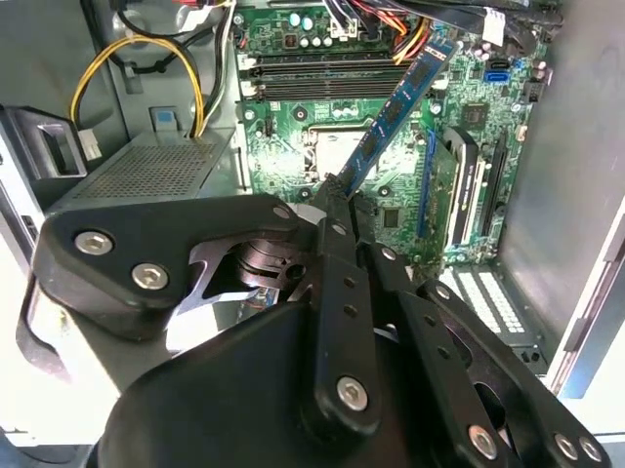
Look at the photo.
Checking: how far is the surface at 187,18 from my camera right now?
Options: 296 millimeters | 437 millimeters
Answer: 296 millimeters
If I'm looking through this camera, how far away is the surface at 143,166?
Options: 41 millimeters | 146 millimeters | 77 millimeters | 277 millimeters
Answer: 277 millimeters
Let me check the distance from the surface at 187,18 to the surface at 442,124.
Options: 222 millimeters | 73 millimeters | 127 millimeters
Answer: 222 millimeters
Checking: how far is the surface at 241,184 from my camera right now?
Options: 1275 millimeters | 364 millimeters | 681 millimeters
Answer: 364 millimeters
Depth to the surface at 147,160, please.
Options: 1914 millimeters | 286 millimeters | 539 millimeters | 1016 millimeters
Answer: 286 millimeters
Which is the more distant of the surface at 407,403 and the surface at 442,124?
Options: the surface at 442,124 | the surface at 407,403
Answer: the surface at 442,124
